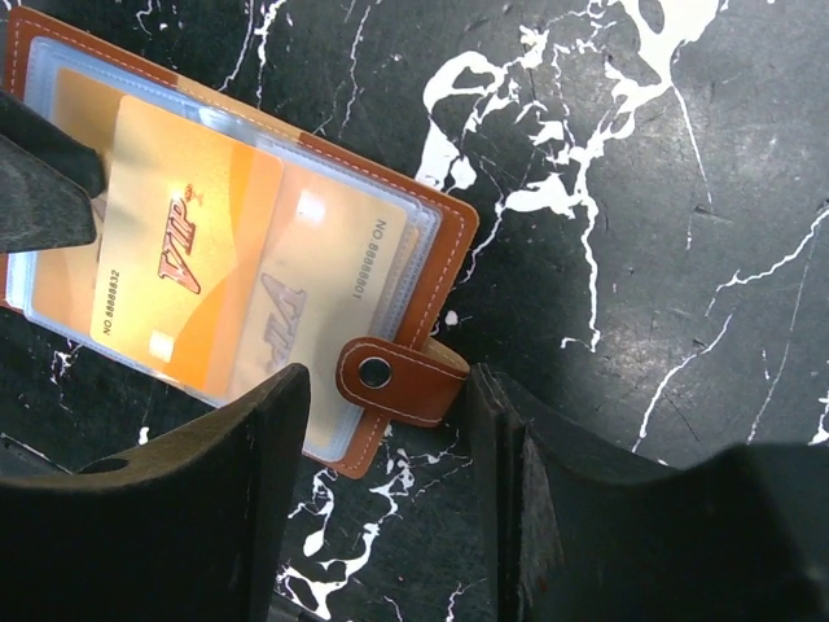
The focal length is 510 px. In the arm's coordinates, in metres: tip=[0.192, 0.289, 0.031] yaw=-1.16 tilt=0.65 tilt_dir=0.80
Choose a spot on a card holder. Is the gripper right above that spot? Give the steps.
Card holder: at (393, 375)
Spot straight below the gripper: (387, 373)
Offset right in the picture: about 0.002 m
Offset up in the picture: about -0.001 m
Picture right, in the arm's axes = (cos(yaw), sin(yaw)) = (cos(-1.16), sin(-1.16)) = (0.399, -0.917)
Picture up, in the arm's axes = (-sin(yaw), cos(yaw)) = (0.917, 0.399)
Move = offset right * picture right + offset up * picture up = 0.002 * (0.399, -0.917) + (-0.001) * (0.917, 0.399) = (0.000, -0.002) m
Goal = tip + move = (0.192, 0.289) + (0.000, -0.002) = (0.192, 0.287) m
Length of the move = sqrt(0.000^2 + (-0.002)^2) = 0.002 m
Lined up (within 0.02 m)? 0.002 < 0.02, so yes
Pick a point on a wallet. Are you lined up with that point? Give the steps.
Wallet: at (257, 249)
Spot straight below the gripper: (387, 373)
Offset right in the picture: about -0.042 m
Offset up in the picture: about 0.035 m
Picture right, in the arm's axes = (cos(yaw), sin(yaw)) = (cos(-1.16), sin(-1.16)) = (0.399, -0.917)
Picture up, in the arm's axes = (-sin(yaw), cos(yaw)) = (0.917, 0.399)
Move = offset right * picture right + offset up * picture up = -0.042 * (0.399, -0.917) + 0.035 * (0.917, 0.399) = (0.015, 0.052) m
Goal = tip + move = (0.192, 0.289) + (0.015, 0.052) = (0.207, 0.341) m
Length of the move = sqrt(0.015^2 + 0.052^2) = 0.054 m
Lined up (within 0.02 m)? 0.054 >= 0.02, so no
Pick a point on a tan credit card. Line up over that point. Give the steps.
Tan credit card: at (191, 193)
Spot straight below the gripper: (387, 373)
Offset right in the picture: about -0.062 m
Offset up in the picture: about 0.050 m
Picture right, in the arm's axes = (cos(yaw), sin(yaw)) = (cos(-1.16), sin(-1.16)) = (0.399, -0.917)
Picture up, in the arm's axes = (-sin(yaw), cos(yaw)) = (0.917, 0.399)
Move = offset right * picture right + offset up * picture up = -0.062 * (0.399, -0.917) + 0.050 * (0.917, 0.399) = (0.021, 0.077) m
Goal = tip + move = (0.192, 0.289) + (0.021, 0.077) = (0.213, 0.366) m
Length of the move = sqrt(0.021^2 + 0.077^2) = 0.080 m
Lined up before the move (within 0.02 m)? 0.080 >= 0.02, so no
